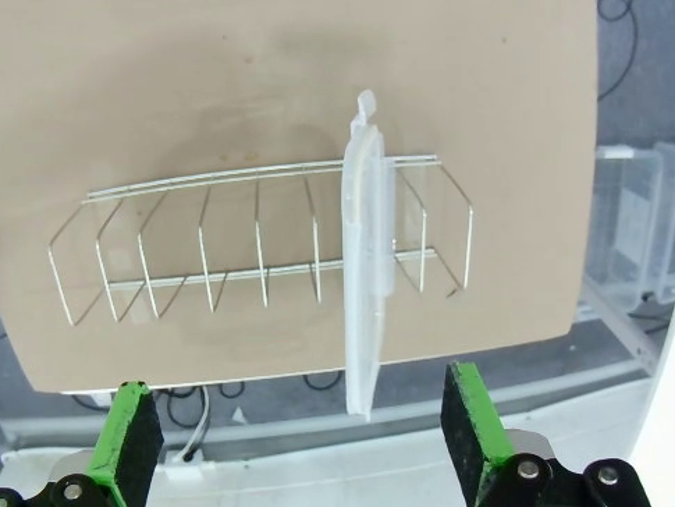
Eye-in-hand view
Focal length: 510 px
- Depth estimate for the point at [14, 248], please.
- Close to 41.3 centimeters.
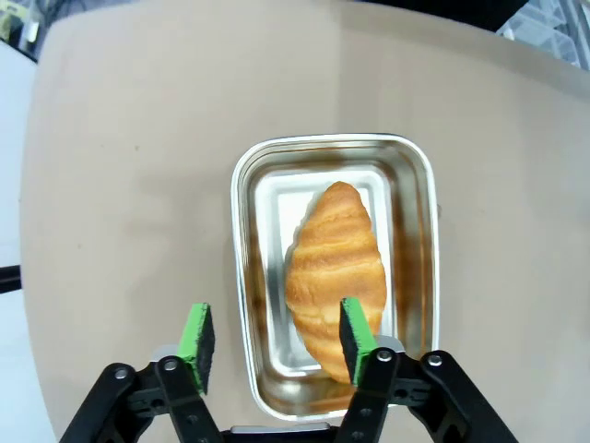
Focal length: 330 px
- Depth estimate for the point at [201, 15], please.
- Close to 24.0 centimeters.
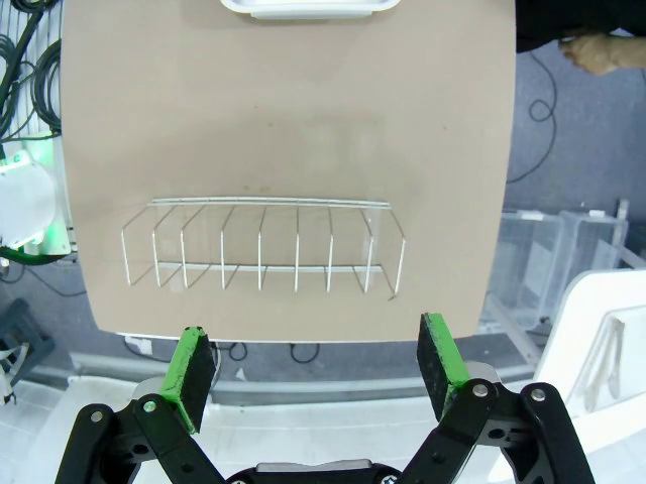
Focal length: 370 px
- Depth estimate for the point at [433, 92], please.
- Close to 39.7 centimeters.
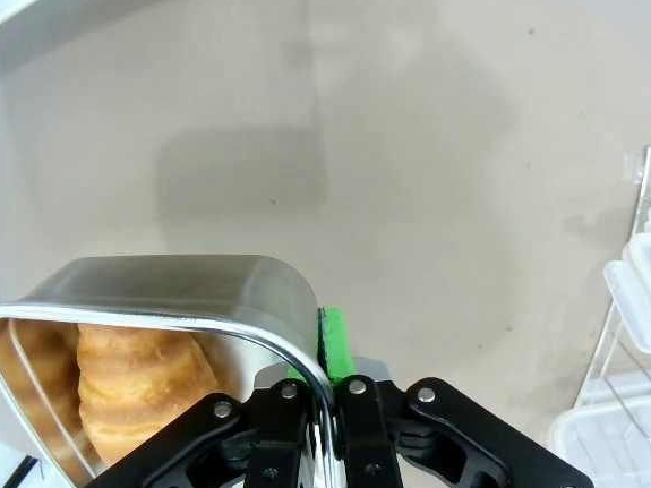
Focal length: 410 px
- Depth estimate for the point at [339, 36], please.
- Close to 21.7 centimeters.
